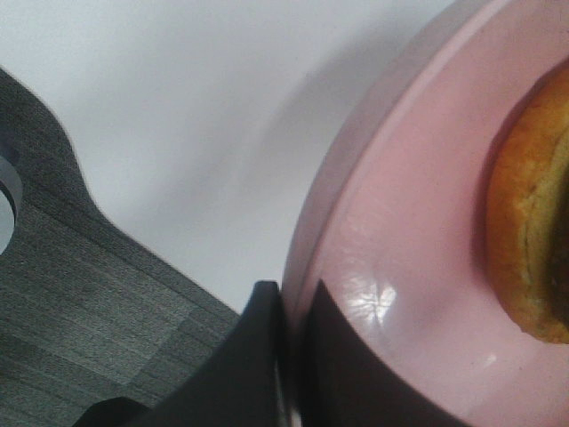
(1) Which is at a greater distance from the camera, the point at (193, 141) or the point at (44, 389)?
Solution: The point at (44, 389)
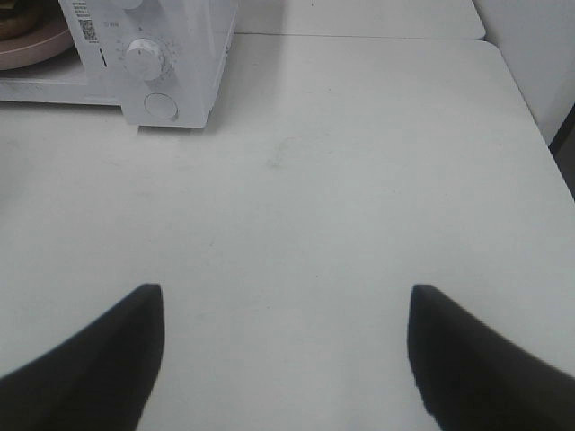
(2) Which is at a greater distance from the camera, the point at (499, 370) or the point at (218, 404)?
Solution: The point at (218, 404)
